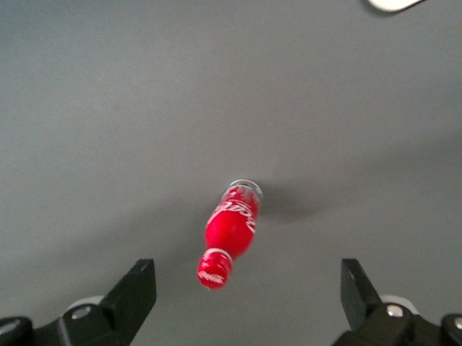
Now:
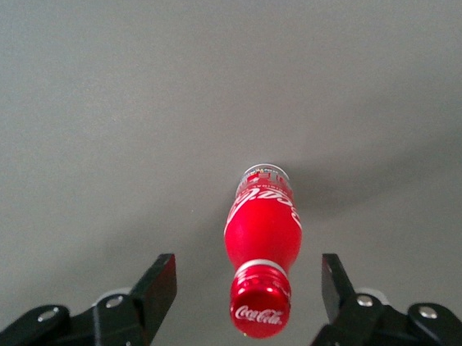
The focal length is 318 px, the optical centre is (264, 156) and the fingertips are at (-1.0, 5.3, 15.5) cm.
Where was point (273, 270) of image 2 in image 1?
[226, 256]
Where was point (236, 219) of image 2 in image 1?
[213, 222]
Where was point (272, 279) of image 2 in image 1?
[223, 261]
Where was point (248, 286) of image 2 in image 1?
[210, 263]
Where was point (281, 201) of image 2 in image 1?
[242, 213]
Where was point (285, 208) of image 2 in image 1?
[244, 218]
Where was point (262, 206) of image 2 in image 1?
[229, 216]
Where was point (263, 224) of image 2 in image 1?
[229, 228]
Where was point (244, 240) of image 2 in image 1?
[215, 236]
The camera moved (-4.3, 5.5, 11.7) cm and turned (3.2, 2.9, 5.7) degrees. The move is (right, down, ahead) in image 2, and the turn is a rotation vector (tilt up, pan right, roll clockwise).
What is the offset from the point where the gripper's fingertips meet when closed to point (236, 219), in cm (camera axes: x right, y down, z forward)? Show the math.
Same point in image 1: (213, 222)
Lens distortion: small
With the camera's turn undone = (213, 222) rotated by (-3.2, -2.9, -5.7) degrees = (203, 247)
Disparity in x = 203 - 236 = -33 px
Pixels from centre = 203 - 264 = -61 px
Depth = (focal length · move right - pixels from centre · move ahead) / disparity = (318 · (-4.3) - (-61) · 11.7) / (-33) = (-1367.4 - (-713.7)) / (-33) = -653.7 / (-33) = 19.8 cm
Right of the camera = (x - centre x) · depth / focal length = (236 - 264) · 19.8 / 318 = -1.7 cm
Down from the camera = (y - centre y) · depth / focal length = (219 - 156) · 19.8 / 318 = 3.9 cm
Offset = (right, down, depth) - fingertips = (-1.7, 3.9, 19.8) - (-1.0, 5.3, 15.5) = (-0.7, -1.4, 4.3) cm
Is that point where the fingertips would close? no
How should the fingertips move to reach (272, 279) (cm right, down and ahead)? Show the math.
Same point in image 1: (223, 261)
Lens distortion: small
With the camera's turn undone = (223, 261) rotated by (-3.2, -2.9, -5.7) degrees = (217, 286)
Disparity in x = 217 - 272 = -55 px
Pixels from centre = 217 - 264 = -47 px
Depth = (focal length · move right - pixels from centre · move ahead) / disparity = (318 · (-4.3) - (-47) · 11.7) / (-55) = (-1367.4 - (-549.9)) / (-55) = -817.5 / (-55) = 14.9 cm
Right of the camera = (x - centre x) · depth / focal length = (272 - 264) · 14.9 / 318 = 0.4 cm
Down from the camera = (y - centre y) · depth / focal length = (279 - 156) · 14.9 / 318 = 5.8 cm
Offset = (right, down, depth) - fingertips = (0.4, 5.8, 14.9) - (-1.0, 5.3, 15.5) = (1.4, 0.5, -0.6) cm
Is that point where the fingertips would close? yes
